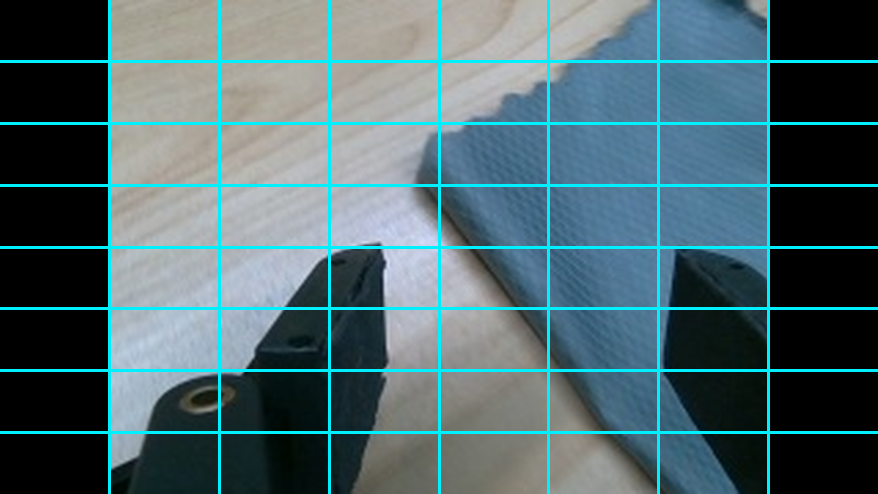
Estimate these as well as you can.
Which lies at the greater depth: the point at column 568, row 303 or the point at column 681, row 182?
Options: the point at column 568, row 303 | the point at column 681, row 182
the point at column 681, row 182
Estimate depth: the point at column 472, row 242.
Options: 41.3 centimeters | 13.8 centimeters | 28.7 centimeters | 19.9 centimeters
13.8 centimeters
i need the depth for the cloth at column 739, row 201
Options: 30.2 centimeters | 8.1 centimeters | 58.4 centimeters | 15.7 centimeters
15.7 centimeters
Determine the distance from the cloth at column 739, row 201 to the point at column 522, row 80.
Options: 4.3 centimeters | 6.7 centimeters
6.7 centimeters
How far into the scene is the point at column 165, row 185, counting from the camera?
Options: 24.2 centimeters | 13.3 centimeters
13.3 centimeters
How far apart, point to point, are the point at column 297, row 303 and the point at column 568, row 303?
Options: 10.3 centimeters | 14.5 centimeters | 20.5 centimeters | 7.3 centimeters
7.3 centimeters
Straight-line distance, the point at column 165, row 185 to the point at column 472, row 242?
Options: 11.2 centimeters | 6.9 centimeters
6.9 centimeters
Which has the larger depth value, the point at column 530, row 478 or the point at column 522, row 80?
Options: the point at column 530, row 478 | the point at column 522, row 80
the point at column 522, row 80
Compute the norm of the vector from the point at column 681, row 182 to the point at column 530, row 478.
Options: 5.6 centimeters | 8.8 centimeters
8.8 centimeters
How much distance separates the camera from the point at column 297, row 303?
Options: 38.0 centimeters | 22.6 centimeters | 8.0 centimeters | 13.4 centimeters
8.0 centimeters
